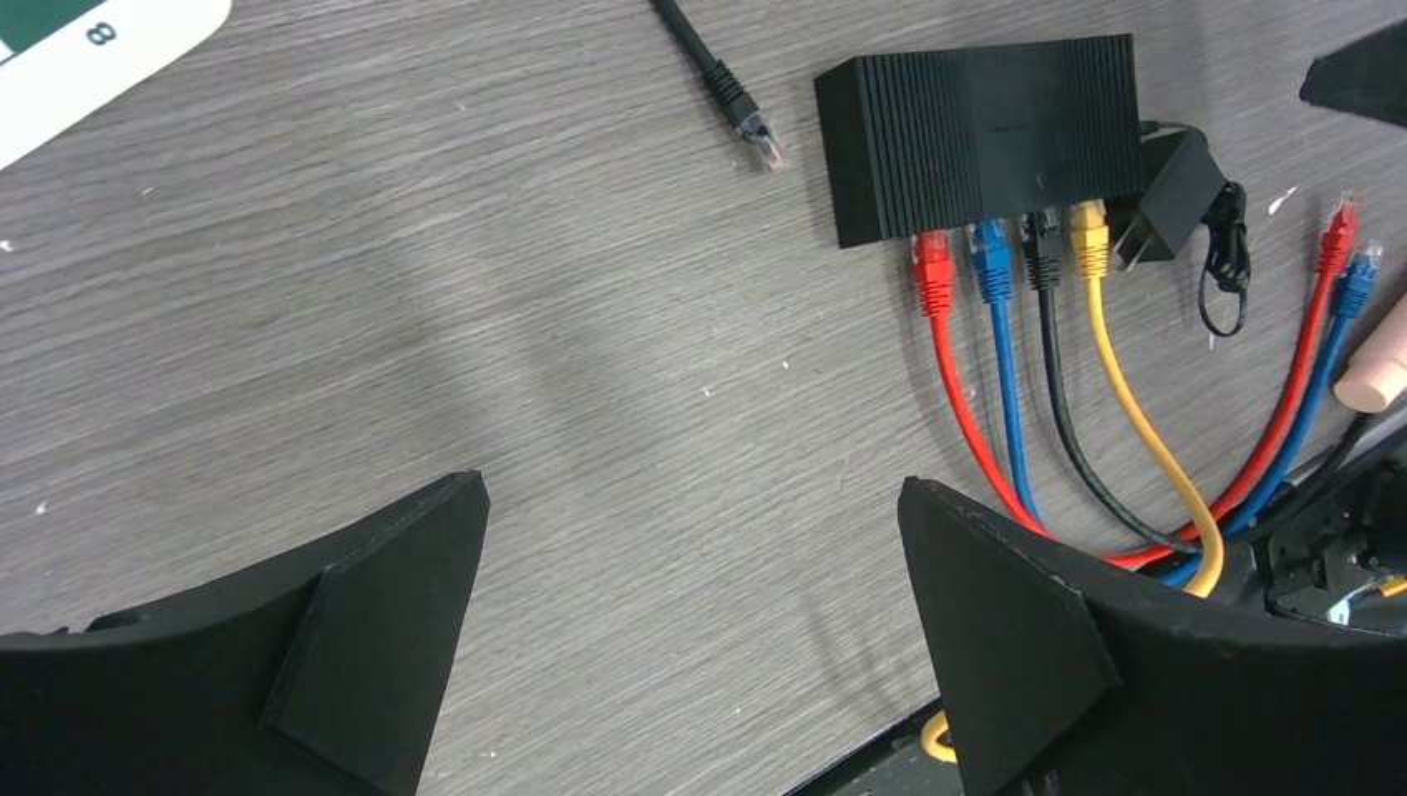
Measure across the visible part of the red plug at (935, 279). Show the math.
Actual span ≈ 3.3 cm
Opposite edges: (930, 233), (939, 315)
Apparent span = √((939 - 930)² + (315 - 233)²) = 82 px
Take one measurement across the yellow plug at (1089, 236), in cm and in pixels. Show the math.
Actual span ≈ 3.4 cm
Opposite edges: (1082, 202), (1099, 277)
Apparent span = √((1099 - 1082)² + (277 - 202)²) = 77 px
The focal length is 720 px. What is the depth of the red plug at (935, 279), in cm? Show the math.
Distance = focal length · actual span / apparent span = 720 · 3.3 / 82 = 29.0 cm
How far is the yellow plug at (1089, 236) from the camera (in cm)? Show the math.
Distance = focal length · actual span / apparent span = 720 · 3.4 / 77 = 31.8 cm
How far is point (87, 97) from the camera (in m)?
0.195
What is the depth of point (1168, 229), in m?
0.318
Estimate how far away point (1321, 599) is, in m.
0.412
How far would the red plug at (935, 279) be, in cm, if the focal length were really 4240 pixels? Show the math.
Distance = focal length · actual span / apparent span = 4240 · 3.3 / 82 = 170.6 cm
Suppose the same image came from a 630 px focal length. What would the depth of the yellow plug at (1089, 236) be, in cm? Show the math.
Distance = focal length · actual span / apparent span = 630 · 3.4 / 77 = 27.8 cm
